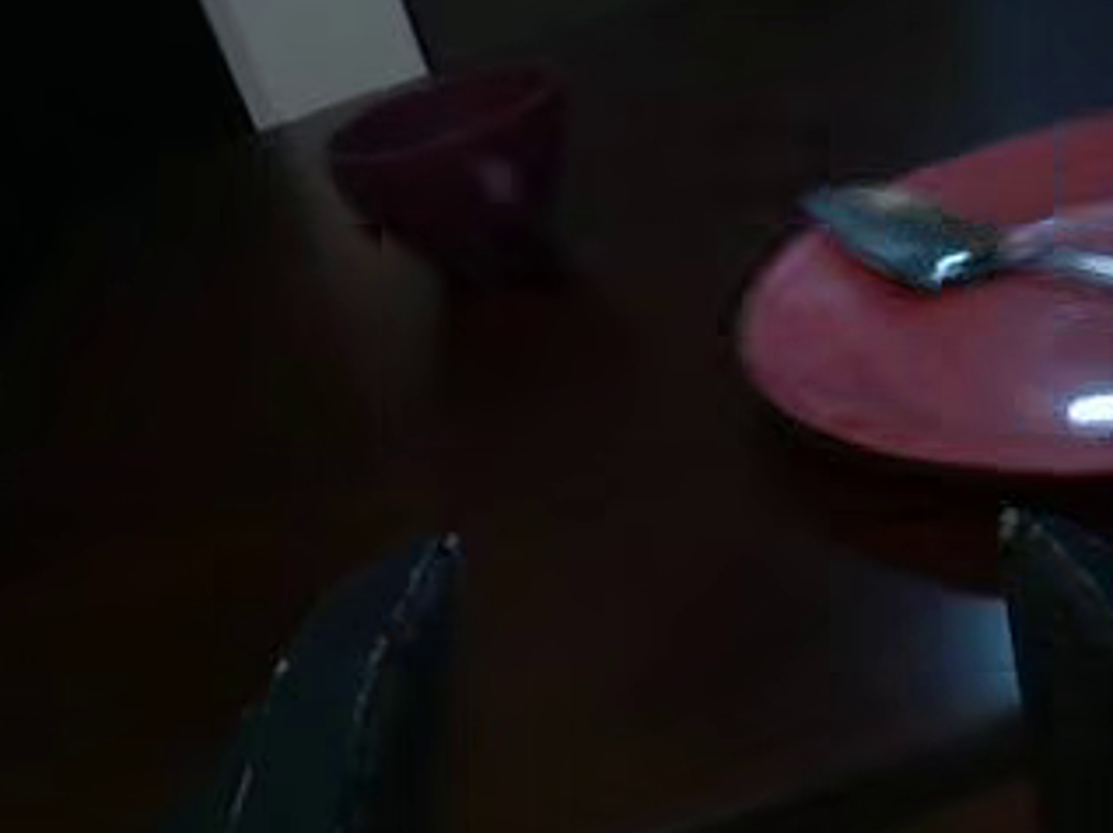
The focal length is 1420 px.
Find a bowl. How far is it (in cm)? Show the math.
Pixel: (446, 162)
Edges: (334, 173), (558, 173)
Apparent size = 558 - 334 = 224 px
Physical size ~ 9.0 cm
Depth = focal length * physical size / apparent size = 1420 * 9.0 / 224 = 57.1 cm
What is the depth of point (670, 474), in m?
0.40
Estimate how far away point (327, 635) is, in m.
0.09
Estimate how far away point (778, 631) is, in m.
0.33
